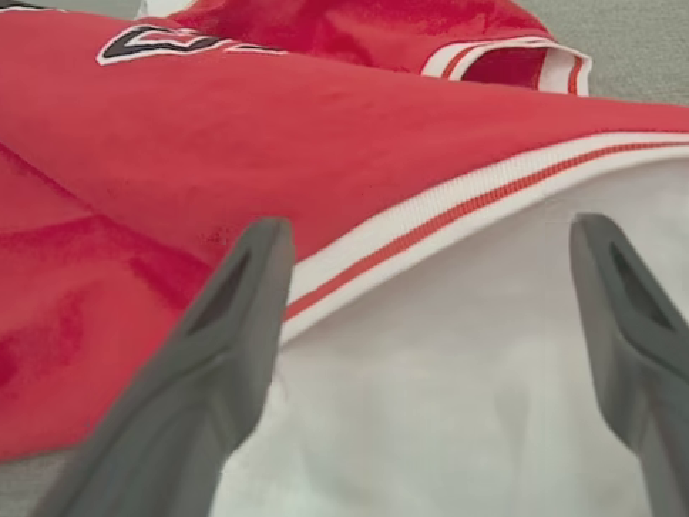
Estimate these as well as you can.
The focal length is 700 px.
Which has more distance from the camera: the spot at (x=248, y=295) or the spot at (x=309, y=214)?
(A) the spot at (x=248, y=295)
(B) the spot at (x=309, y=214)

B

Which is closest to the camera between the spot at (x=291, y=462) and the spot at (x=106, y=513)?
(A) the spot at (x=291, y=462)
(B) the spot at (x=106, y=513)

B

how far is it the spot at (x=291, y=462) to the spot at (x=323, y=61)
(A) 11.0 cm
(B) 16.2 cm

A

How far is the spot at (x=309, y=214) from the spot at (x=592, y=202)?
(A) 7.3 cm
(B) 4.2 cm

A

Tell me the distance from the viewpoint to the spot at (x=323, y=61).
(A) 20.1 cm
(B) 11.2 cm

A

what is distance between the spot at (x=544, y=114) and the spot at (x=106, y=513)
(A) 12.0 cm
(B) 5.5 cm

A

